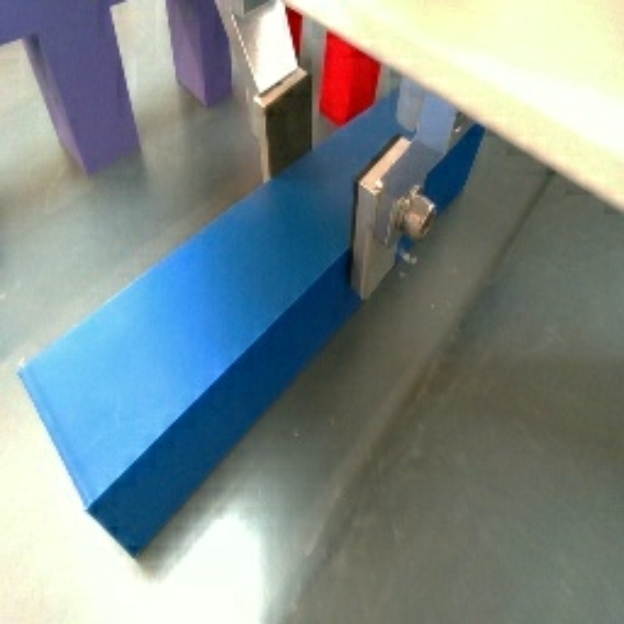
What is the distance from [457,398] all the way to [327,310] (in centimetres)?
4.8

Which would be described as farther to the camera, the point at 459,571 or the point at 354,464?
the point at 354,464

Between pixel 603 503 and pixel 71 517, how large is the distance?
14.5 cm

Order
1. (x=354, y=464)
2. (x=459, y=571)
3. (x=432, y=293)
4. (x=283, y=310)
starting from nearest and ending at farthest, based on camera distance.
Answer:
(x=459, y=571) → (x=283, y=310) → (x=354, y=464) → (x=432, y=293)

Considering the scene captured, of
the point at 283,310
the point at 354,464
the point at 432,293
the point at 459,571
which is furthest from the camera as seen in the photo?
the point at 432,293

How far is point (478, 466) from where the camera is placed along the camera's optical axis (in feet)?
0.340

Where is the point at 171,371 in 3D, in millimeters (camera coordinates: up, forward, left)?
(-12, 99, 35)

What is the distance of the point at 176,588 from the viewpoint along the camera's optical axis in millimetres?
113

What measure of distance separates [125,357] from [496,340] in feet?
0.401

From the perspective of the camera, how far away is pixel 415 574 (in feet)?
0.301

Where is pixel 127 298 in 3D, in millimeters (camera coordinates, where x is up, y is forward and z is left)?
(3, 109, 51)

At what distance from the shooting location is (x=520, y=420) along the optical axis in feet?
0.352

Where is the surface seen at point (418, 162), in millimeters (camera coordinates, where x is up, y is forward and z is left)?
(33, 112, -33)

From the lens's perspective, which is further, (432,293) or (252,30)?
(432,293)

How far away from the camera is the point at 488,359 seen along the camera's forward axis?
13.1 cm

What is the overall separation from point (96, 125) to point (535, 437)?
7.96 inches

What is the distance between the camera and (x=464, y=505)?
98 millimetres

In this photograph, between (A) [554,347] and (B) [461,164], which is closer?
(A) [554,347]

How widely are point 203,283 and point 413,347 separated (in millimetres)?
90

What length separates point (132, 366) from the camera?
0.099m

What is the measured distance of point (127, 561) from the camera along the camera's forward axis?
0.115 metres

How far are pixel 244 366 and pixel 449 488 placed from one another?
62 mm

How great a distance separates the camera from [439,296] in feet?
0.568
